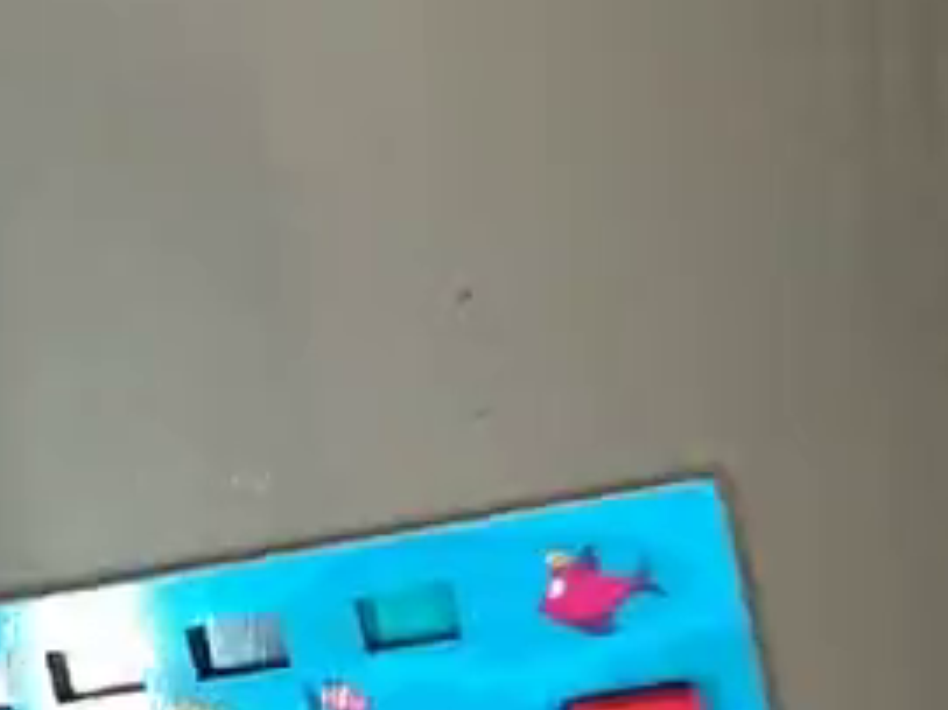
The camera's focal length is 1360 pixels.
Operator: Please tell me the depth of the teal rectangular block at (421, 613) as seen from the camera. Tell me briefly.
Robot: 33.2 cm, roughly.
